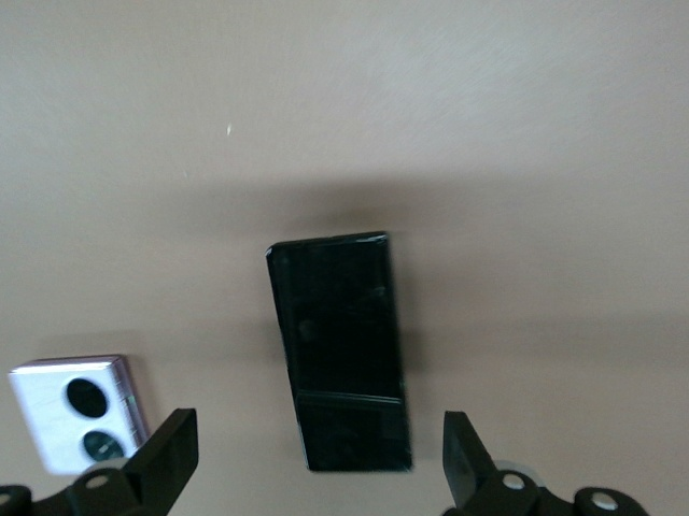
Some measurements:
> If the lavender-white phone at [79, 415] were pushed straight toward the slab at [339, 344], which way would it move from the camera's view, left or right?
right
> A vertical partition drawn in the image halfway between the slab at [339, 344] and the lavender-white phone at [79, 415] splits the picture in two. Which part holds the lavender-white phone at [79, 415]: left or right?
left
